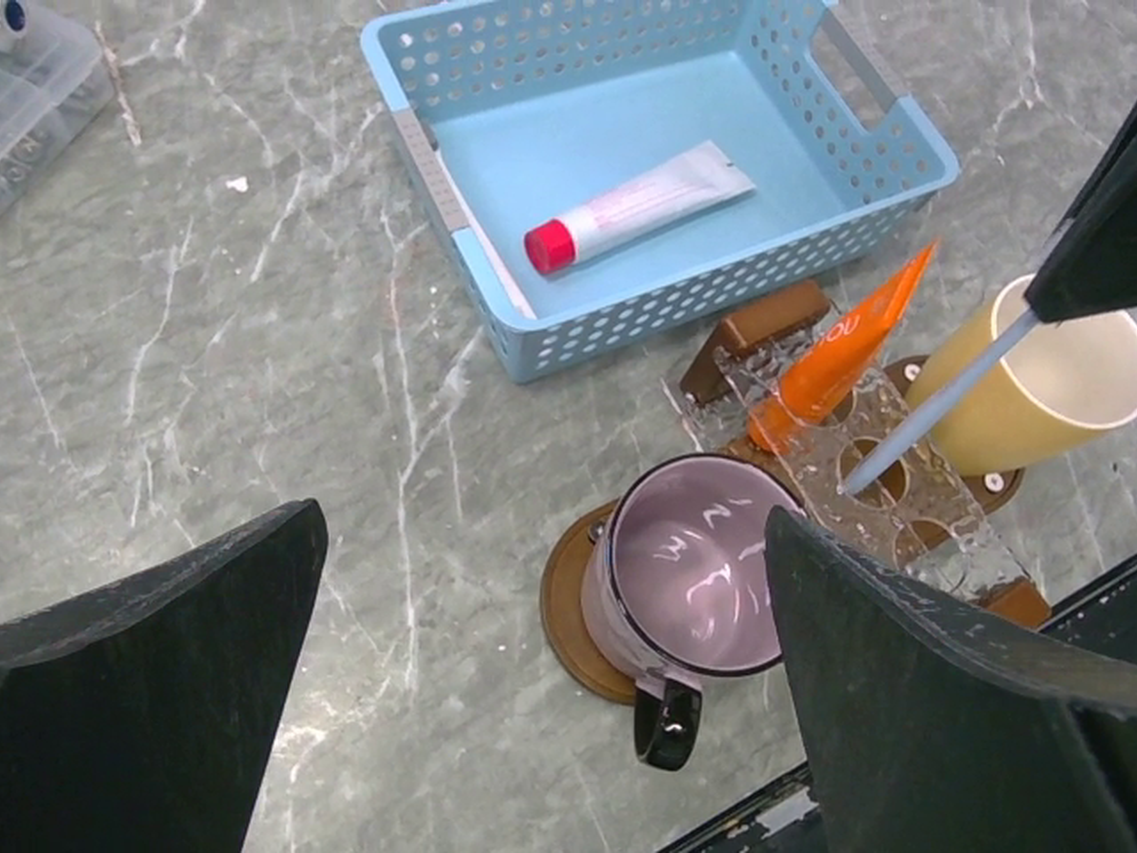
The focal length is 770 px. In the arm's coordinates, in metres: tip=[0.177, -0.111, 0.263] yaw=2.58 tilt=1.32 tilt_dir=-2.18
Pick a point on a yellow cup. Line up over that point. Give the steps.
Yellow cup: pixel (1086, 347)
Where the gripper would land: (470, 675)
Offset right in the picture ~ 0.288 m
Offset up in the picture ~ 0.151 m
Picture right, in the arm's axes = (cos(yaw), sin(yaw)) = (cos(2.58), sin(2.58)) = (-0.846, 0.533)
Picture up, in the arm's axes = (-sin(yaw), cos(yaw)) = (-0.533, -0.846)
Move = offset right * picture right + offset up * picture up = 0.288 * (-0.846, 0.533) + 0.151 * (-0.533, -0.846) = (-0.324, 0.026) m
New position = tip + move = (0.177, -0.111) + (-0.324, 0.026) = (-0.147, -0.085) m
Distance to move = sqrt((-0.324)**2 + 0.026**2) = 0.325 m
Lined up already (within 0.02 m)? 0.325 >= 0.02, so no
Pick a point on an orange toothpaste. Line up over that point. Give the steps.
Orange toothpaste: pixel (818, 381)
Where the gripper would land: (470, 675)
Offset right in the picture ~ 0.140 m
Offset up in the picture ~ 0.117 m
Picture right, in the arm's axes = (cos(yaw), sin(yaw)) = (cos(2.58), sin(2.58)) = (-0.846, 0.533)
Picture up, in the arm's axes = (-sin(yaw), cos(yaw)) = (-0.533, -0.846)
Move = offset right * picture right + offset up * picture up = 0.140 * (-0.846, 0.533) + 0.117 * (-0.533, -0.846) = (-0.181, -0.024) m
New position = tip + move = (0.177, -0.111) + (-0.181, -0.024) = (-0.004, -0.135) m
Distance to move = sqrt((-0.181)**2 + (-0.024)**2) = 0.183 m
Lined up already (within 0.02 m)? 0.183 >= 0.02, so no
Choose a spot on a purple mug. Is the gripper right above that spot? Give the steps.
Purple mug: pixel (677, 613)
Where the gripper would land: (470, 675)
Offset right in the picture ~ 0.096 m
Offset up in the picture ~ 0.027 m
Picture right, in the arm's axes = (cos(yaw), sin(yaw)) = (cos(2.58), sin(2.58)) = (-0.846, 0.533)
Picture up, in the arm's axes = (-sin(yaw), cos(yaw)) = (-0.533, -0.846)
Move = offset right * picture right + offset up * picture up = 0.096 * (-0.846, 0.533) + 0.027 * (-0.533, -0.846) = (-0.096, 0.028) m
New position = tip + move = (0.177, -0.111) + (-0.096, 0.028) = (0.081, -0.083) m
Distance to move = sqrt((-0.096)**2 + 0.028**2) = 0.100 m
Lined up (within 0.02 m)? 0.100 >= 0.02, so no
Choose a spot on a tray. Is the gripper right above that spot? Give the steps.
Tray: pixel (546, 96)
Where the gripper would land: (470, 675)
Offset right in the picture ~ 0.027 m
Offset up in the picture ~ 0.378 m
Picture right, in the arm's axes = (cos(yaw), sin(yaw)) = (cos(2.58), sin(2.58)) = (-0.846, 0.533)
Picture up, in the arm's axes = (-sin(yaw), cos(yaw)) = (-0.533, -0.846)
Move = offset right * picture right + offset up * picture up = 0.027 * (-0.846, 0.533) + 0.378 * (-0.533, -0.846) = (-0.224, -0.305) m
New position = tip + move = (0.177, -0.111) + (-0.224, -0.305) = (-0.047, -0.416) m
Distance to move = sqrt((-0.224)**2 + (-0.305)**2) = 0.378 m
Lined up (within 0.02 m)? 0.378 >= 0.02, so no
